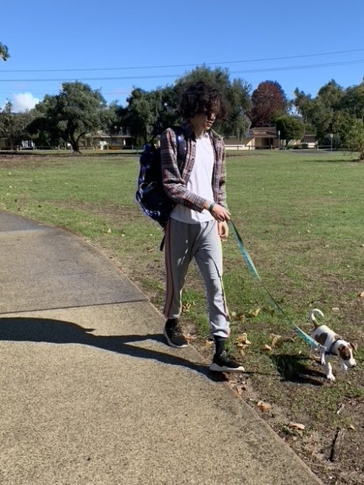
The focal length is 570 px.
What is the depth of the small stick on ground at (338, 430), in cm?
312.8
